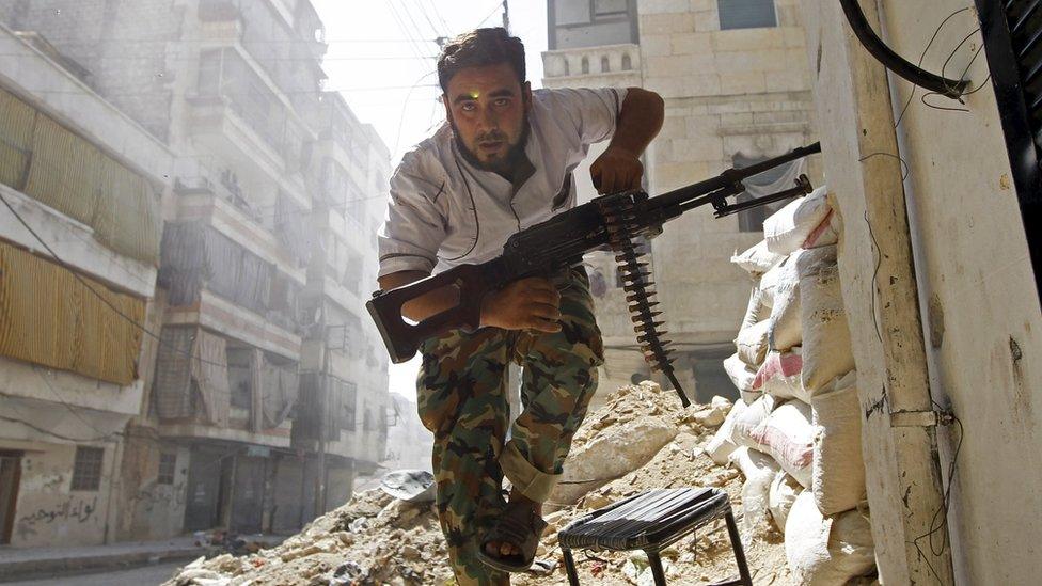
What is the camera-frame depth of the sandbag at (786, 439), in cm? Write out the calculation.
Edge pixels: (803, 402), (803, 487)
True size parallel to the image plane ~ 34.8 cm
Size in the image = 487 - 402 = 85 px
Focal length ~ 680 px
Distance = focal length * true size / size in the image = 680 * 34.8 / 85 = 278.4 cm
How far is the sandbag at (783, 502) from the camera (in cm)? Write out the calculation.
Edge pixels: (779, 470), (783, 534)
True size parallel to the image plane ~ 26.1 cm
Size in the image = sqrt((783 - 779)**2 + (534 - 470)**2) = 64 px
Distance = focal length * true size / size in the image = 680 * 26.1 / 64 = 277.3 cm
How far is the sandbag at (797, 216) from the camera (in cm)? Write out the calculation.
Edge pixels: (766, 244), (829, 203)
True size parallel to the image plane ~ 27.3 cm
Size in the image = sqrt((829 - 766)**2 + (244 - 203)**2) = 75 px
Distance = focal length * true size / size in the image = 680 * 27.3 / 75 = 247.5 cm
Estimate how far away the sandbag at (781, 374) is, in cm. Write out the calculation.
Edge pixels: (752, 386), (803, 386)
True size parallel to the image plane ~ 22.0 cm
Size in the image = 803 - 752 = 51 px
Distance = focal length * true size / size in the image = 680 * 22.0 / 51 = 293.3 cm
